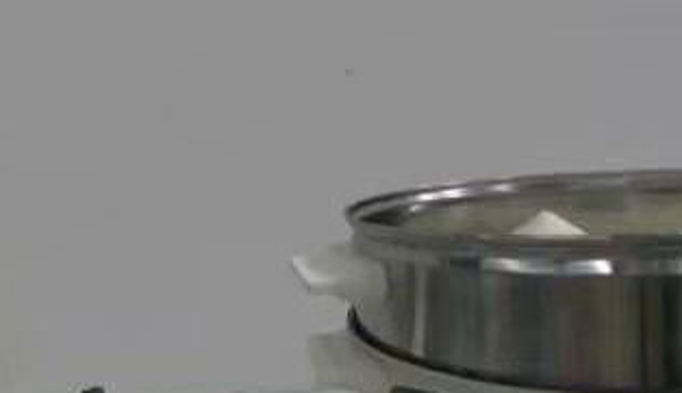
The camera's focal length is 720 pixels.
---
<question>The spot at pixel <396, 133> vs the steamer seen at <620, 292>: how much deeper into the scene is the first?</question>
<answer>15.9 inches</answer>
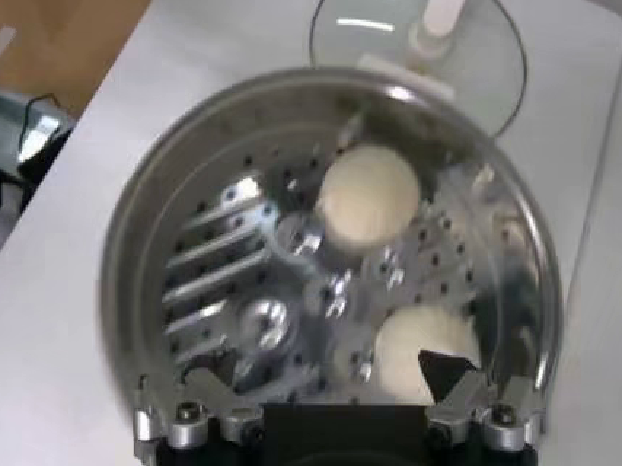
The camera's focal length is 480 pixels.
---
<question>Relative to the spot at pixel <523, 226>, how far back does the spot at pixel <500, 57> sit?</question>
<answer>11.7 inches</answer>
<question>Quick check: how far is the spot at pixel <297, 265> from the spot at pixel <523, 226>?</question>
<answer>6.5 inches</answer>
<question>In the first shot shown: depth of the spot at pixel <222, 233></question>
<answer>28.2 inches</answer>
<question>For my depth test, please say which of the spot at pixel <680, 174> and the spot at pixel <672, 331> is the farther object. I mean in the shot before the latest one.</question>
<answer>the spot at pixel <680, 174></answer>
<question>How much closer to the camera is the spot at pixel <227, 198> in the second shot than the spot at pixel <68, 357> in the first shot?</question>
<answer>12.8 inches</answer>
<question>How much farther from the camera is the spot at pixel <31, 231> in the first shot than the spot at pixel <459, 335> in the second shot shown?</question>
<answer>13.8 inches</answer>
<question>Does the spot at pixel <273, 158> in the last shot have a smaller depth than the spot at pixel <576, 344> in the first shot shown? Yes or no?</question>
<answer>no</answer>
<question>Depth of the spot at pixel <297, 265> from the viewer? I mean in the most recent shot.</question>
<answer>14.6 inches</answer>
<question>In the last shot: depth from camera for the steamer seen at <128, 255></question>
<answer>12.3 inches</answer>
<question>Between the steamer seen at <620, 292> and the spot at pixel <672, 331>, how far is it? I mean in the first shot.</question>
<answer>1.0 inches</answer>
